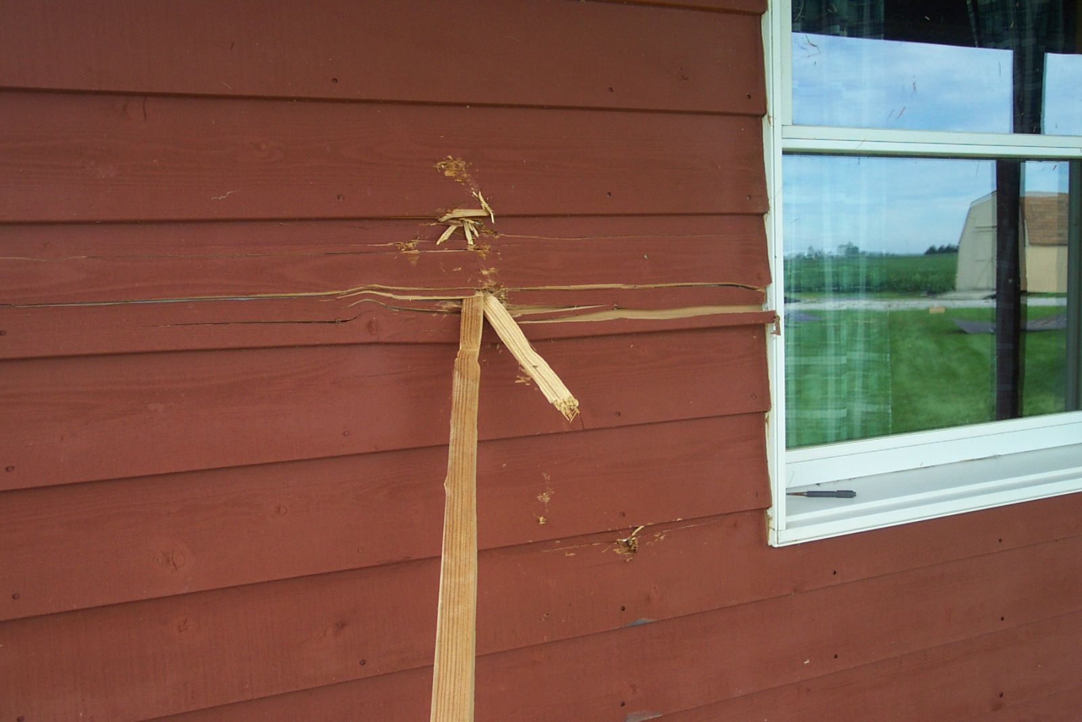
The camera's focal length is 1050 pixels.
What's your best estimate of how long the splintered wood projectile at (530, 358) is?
Approximately 0.25 meters
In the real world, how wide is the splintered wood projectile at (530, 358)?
Approximately 0.03 meters
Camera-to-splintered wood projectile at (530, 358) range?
Approximately 1.74 meters
